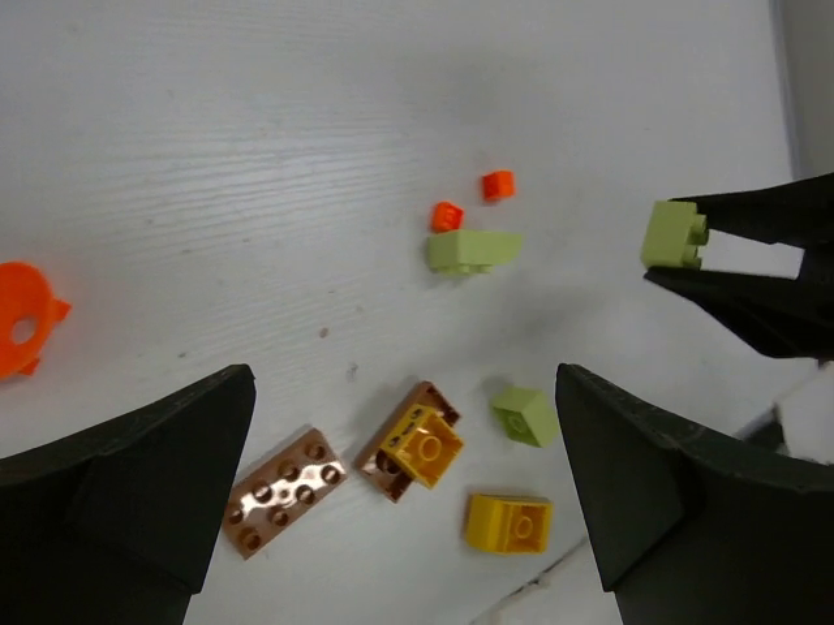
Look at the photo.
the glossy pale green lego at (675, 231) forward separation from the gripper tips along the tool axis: 11.5 cm
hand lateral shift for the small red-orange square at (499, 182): right: 5.6 cm
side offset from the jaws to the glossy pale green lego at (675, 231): right: 13.6 cm
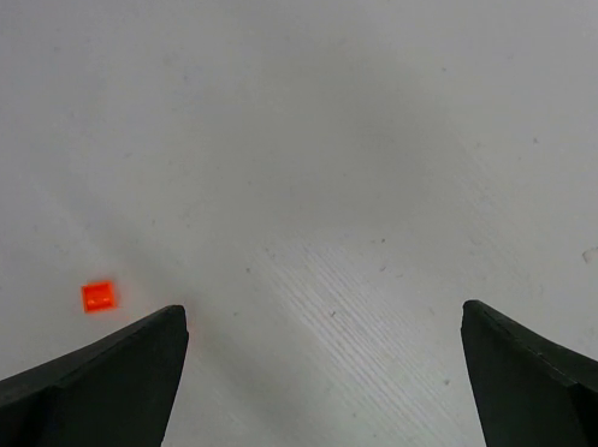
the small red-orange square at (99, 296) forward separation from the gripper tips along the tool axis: 7.4 cm
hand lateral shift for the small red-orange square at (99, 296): left: 13.2 cm
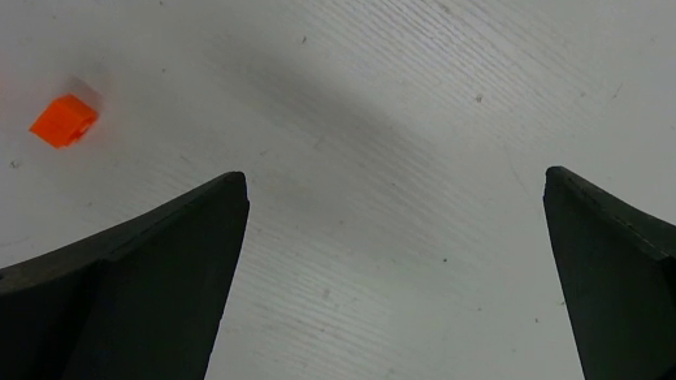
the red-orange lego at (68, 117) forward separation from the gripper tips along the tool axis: 4.7 cm
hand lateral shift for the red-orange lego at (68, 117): left: 13.1 cm
